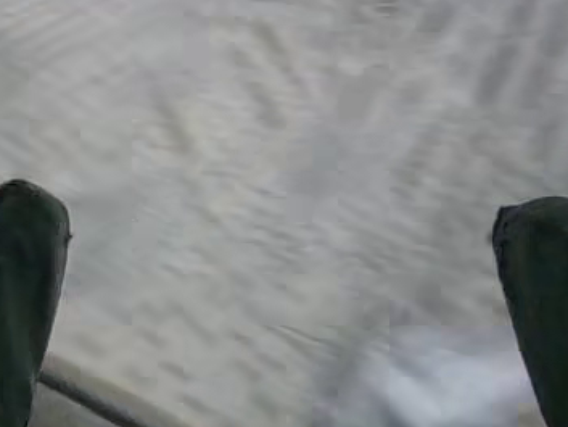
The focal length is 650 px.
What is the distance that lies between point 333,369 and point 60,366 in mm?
116

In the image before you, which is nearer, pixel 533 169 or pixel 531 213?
pixel 531 213

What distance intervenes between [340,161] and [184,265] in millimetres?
125

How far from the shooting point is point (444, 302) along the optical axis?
0.316 metres

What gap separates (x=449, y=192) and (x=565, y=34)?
10.39 inches

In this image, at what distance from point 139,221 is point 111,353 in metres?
0.086

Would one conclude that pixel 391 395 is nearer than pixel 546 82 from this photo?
Yes

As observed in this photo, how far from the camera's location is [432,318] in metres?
0.308

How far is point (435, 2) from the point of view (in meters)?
0.596

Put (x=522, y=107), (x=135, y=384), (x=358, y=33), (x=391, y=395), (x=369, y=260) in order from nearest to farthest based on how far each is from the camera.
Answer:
(x=391, y=395), (x=135, y=384), (x=369, y=260), (x=522, y=107), (x=358, y=33)

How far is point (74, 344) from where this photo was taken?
0.929 feet

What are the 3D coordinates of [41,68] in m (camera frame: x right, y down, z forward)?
(-0.182, -0.108, 0.474)

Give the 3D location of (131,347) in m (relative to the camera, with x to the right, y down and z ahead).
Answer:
(-0.067, 0.058, 0.284)

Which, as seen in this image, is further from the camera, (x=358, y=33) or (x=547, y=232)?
(x=358, y=33)

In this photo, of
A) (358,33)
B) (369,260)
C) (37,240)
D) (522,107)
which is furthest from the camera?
(358,33)

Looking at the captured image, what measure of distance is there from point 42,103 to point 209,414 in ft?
0.882

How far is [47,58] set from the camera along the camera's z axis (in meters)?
0.486

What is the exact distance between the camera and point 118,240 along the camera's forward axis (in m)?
0.333

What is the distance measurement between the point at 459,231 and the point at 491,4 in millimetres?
327

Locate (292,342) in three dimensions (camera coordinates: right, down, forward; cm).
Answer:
(0.3, 5.7, 29.1)

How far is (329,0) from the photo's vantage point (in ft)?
1.930

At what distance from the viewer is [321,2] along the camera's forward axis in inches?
23.13

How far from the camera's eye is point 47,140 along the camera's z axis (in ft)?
1.316
